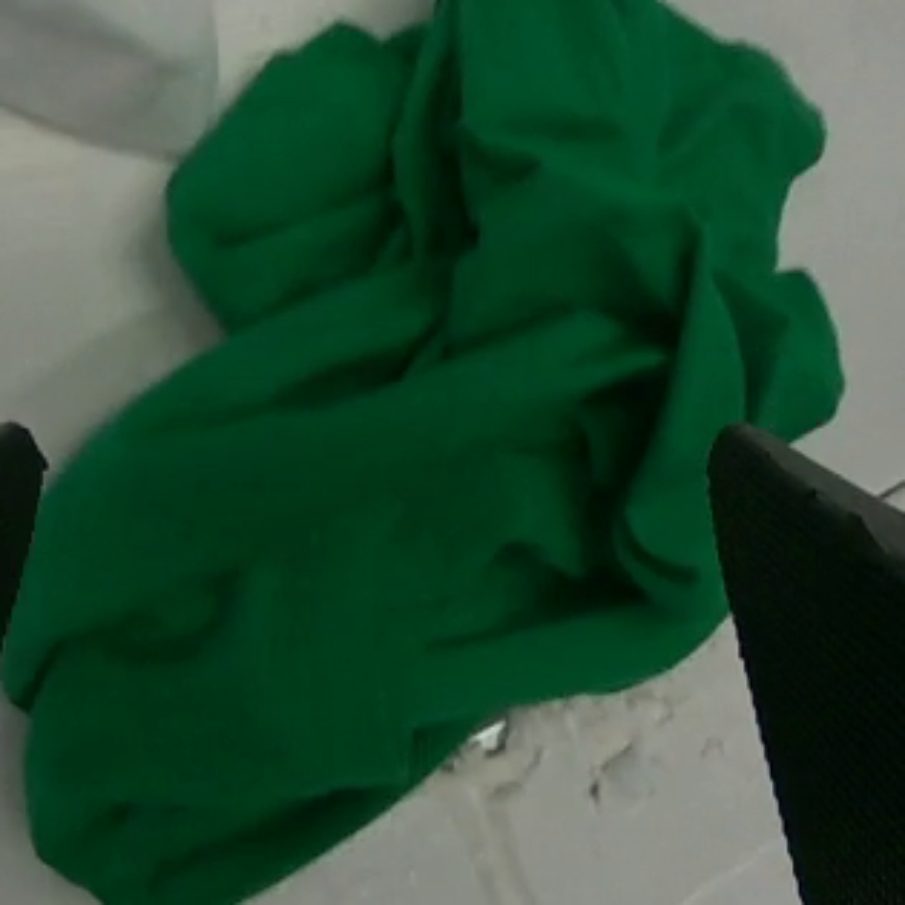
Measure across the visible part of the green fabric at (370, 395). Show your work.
Physical size ≈ 17.6 cm
Edges: (204, 139), (564, 693)
Apparent size = √((564 - 204)² + (693 - 139)²) = 661 px
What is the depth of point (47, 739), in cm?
26.0
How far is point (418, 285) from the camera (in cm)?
27.3
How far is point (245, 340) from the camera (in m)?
0.27
